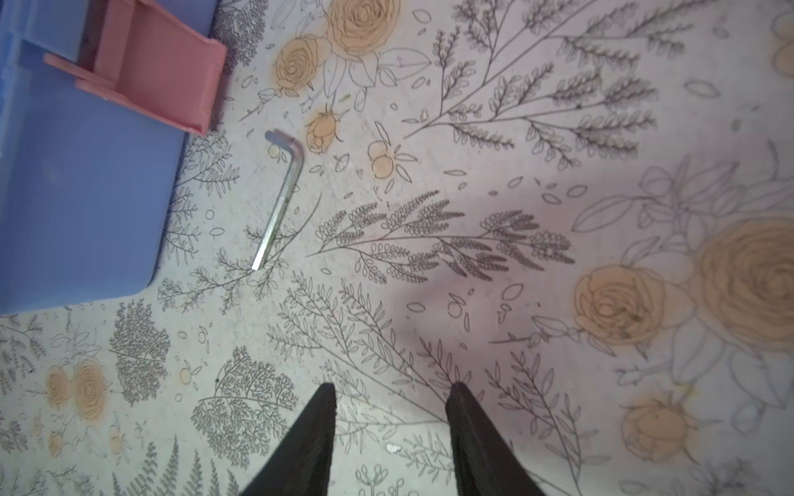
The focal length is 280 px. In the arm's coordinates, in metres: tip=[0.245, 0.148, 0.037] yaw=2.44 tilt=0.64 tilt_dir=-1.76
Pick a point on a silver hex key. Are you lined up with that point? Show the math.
Silver hex key: pixel (282, 197)
Spot straight below the gripper: (411, 371)
Error right in the image ≈ -0.065 m
Error up in the image ≈ 0.075 m
Image right, in the arm's axes = (cos(yaw), sin(yaw)) = (cos(2.44), sin(2.44)) = (-0.764, 0.645)
Image up, in the arm's axes = (-sin(yaw), cos(yaw)) = (-0.645, -0.764)
Move = error right × image right + error up × image up = -0.065 × (-0.764, 0.645) + 0.075 × (-0.645, -0.764) = (0.001, -0.099) m
Goal = tip + move = (0.245, 0.148) + (0.001, -0.099) = (0.246, 0.049) m
Length of the move = √(0.001² + (-0.099)²) = 0.099 m
Lined up (within 0.02 m)? 0.099 ≥ 0.02, so no
